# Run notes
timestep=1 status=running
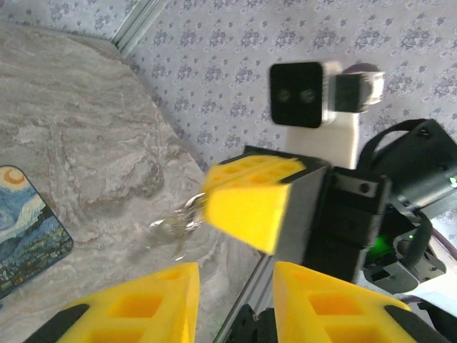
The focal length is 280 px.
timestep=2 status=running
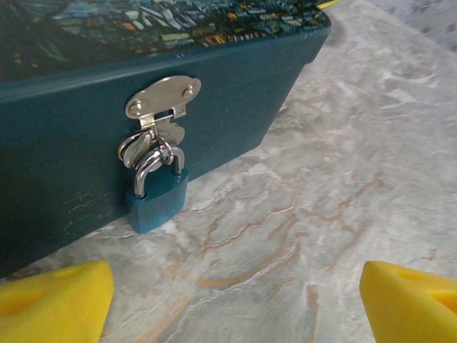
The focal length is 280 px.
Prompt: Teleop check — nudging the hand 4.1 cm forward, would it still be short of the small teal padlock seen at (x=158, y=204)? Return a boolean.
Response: false

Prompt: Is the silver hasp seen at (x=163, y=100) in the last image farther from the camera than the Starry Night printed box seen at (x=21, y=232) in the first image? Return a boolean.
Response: false

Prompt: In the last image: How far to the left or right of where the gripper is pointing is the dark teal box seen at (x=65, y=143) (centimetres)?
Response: left by 4.0 cm

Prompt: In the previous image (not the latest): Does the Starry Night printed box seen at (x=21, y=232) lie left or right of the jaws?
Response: left

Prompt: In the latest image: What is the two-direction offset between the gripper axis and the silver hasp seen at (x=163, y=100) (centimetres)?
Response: left by 2.0 cm and up by 5.7 cm

